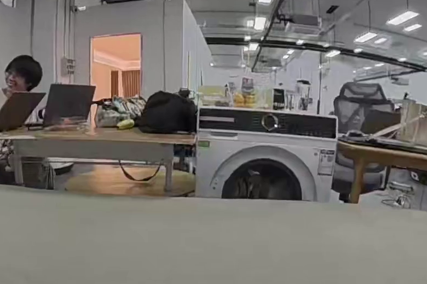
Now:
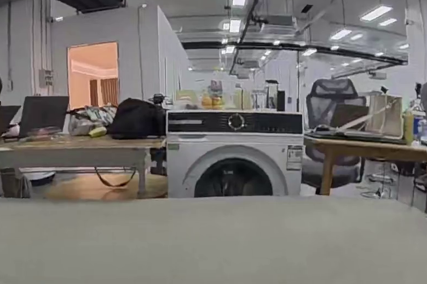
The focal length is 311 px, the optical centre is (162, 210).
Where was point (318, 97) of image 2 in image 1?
[346, 101]
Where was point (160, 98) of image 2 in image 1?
[186, 92]
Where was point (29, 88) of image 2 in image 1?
[53, 77]
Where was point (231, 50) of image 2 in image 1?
[254, 47]
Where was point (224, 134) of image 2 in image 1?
[256, 134]
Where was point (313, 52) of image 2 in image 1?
[336, 53]
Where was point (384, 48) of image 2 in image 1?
[408, 54]
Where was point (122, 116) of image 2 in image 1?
[151, 109]
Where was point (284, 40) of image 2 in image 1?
[308, 40]
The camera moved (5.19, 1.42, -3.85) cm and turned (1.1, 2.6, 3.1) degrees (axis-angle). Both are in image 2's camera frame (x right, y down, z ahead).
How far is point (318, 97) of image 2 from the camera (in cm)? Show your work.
Match in image 1: (346, 101)
Lens distortion: too large to triangulate
Estimated depth ≈ 217.2 cm
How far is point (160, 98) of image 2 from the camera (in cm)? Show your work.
Match in image 1: (186, 92)
Lens distortion: too large to triangulate
Estimated depth ≈ 254.9 cm
